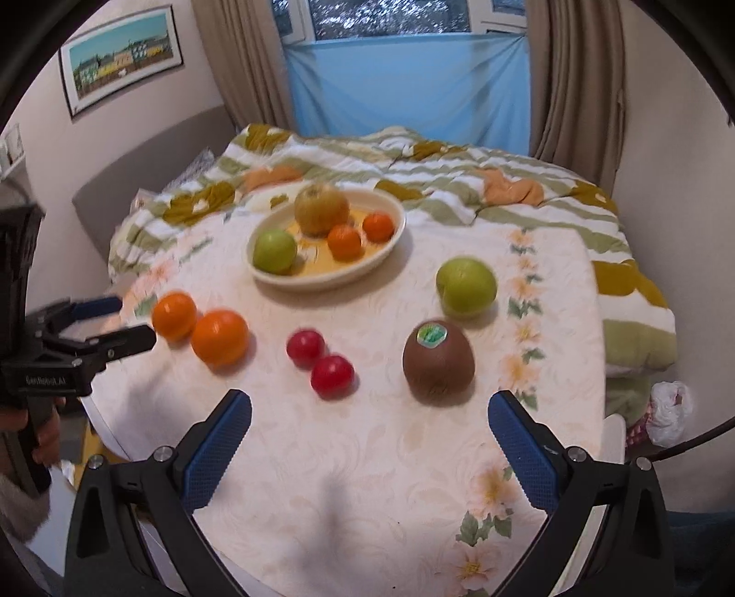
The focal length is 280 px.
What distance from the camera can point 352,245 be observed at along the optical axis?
0.987 feet

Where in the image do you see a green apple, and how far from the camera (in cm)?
(466,286), 22.1 cm

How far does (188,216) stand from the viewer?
0.902 meters

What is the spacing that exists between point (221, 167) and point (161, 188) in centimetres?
40.1

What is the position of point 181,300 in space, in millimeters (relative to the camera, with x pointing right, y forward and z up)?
(-209, 265, 15)

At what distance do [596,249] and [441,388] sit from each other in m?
0.684

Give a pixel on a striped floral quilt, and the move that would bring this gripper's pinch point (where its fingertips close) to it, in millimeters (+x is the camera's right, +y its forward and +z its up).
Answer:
(459,183), offset (251, 564, 397)

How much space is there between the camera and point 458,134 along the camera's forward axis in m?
1.207

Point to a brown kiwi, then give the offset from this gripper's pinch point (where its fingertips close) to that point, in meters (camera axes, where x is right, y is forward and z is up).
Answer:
[438,361], offset (0.046, 0.054, 0.005)

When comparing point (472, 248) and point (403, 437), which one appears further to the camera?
point (472, 248)

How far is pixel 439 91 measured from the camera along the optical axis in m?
1.061

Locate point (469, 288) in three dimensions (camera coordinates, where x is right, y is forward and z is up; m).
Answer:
(0.083, 0.220, 0.021)

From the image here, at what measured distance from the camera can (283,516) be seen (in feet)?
0.512

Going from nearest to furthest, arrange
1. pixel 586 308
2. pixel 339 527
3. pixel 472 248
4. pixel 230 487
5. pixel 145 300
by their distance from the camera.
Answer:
pixel 339 527
pixel 230 487
pixel 586 308
pixel 472 248
pixel 145 300

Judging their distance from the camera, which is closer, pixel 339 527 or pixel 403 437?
pixel 339 527

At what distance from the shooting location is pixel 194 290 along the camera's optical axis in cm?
33.5

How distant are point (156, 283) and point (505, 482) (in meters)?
0.520

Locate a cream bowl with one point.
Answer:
(391,239)

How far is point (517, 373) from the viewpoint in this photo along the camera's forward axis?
8.08 inches

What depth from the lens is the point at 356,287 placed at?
29.2 centimetres

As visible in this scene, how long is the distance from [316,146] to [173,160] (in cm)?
88.6
